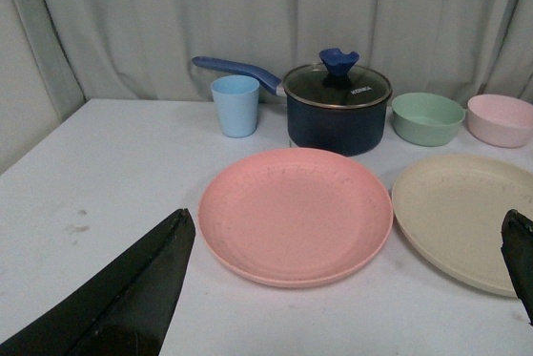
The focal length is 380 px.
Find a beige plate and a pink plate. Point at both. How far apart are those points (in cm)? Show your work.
Beige plate: at (452, 200), depth ≈ 49.0 cm
Pink plate: at (296, 217), depth ≈ 46.2 cm
Offset across the image ≈ 20.2 cm
Depth offset = 49.0 - 46.2 = 2.8 cm
Distance = sqrt(offset across the image^2 + depth offset^2) = sqrt(20.2^2 + 2.8^2) = 20.4 cm
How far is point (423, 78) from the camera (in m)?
0.683
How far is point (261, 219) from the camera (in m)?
0.457
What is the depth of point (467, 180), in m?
0.524
